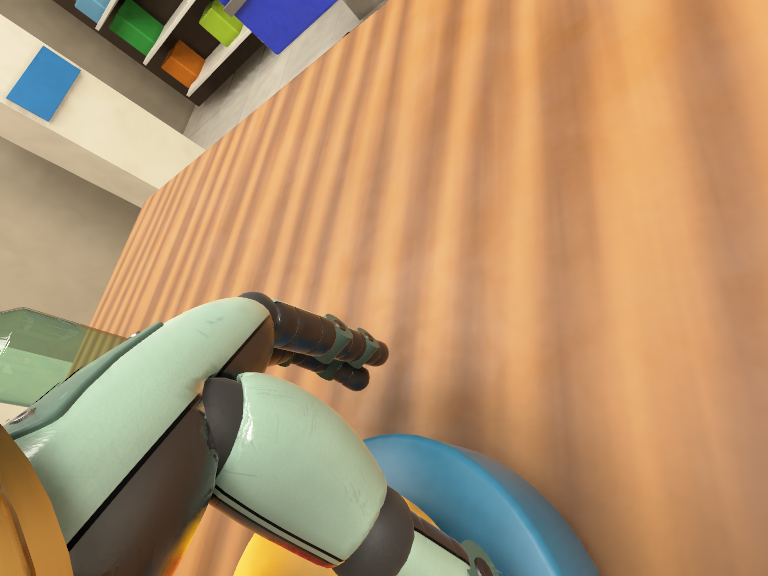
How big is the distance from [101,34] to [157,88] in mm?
805

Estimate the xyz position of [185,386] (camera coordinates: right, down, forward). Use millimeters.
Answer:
(-33, 16, 69)

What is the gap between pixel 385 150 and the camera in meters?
0.304

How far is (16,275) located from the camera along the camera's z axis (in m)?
3.558

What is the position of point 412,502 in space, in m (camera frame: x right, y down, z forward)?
(0.009, 0.070, 0.136)

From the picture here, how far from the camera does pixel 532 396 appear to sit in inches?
6.42

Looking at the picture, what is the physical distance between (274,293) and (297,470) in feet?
0.871

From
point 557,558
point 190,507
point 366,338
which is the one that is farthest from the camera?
point 366,338

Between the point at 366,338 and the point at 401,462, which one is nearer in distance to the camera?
the point at 401,462

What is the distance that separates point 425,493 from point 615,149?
0.161m

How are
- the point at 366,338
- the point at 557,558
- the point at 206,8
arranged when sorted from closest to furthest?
the point at 557,558
the point at 366,338
the point at 206,8

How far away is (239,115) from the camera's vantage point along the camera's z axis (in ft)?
12.234

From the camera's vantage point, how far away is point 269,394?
76mm

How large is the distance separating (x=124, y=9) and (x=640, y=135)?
4.830 m

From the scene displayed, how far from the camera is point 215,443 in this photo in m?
0.069

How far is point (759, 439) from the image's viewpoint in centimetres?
11.7

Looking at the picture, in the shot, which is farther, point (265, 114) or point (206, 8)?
point (206, 8)

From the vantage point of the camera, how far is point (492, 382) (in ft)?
0.578

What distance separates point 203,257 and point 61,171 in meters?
4.650

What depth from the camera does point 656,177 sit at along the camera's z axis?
0.166 m

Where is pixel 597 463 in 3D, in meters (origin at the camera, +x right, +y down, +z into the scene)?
(0.071, 0.059, 0.140)

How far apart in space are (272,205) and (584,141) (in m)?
0.283

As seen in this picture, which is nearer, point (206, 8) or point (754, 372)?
point (754, 372)
